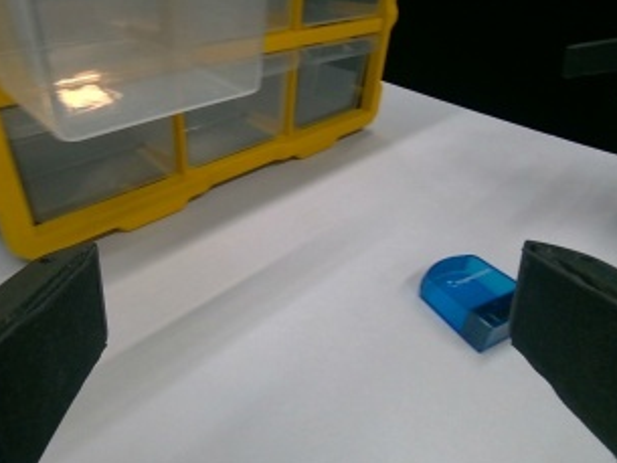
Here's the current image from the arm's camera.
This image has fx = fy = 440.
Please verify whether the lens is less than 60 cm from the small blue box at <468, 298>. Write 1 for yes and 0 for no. 1
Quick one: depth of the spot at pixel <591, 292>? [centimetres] The depth is 7.8 cm.
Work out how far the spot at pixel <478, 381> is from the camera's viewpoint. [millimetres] About 249 mm.
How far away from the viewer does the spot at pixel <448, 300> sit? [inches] Maybe 10.9 in.
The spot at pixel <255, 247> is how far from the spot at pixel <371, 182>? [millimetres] approx 147 mm
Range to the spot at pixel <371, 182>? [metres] That's 0.417 m.
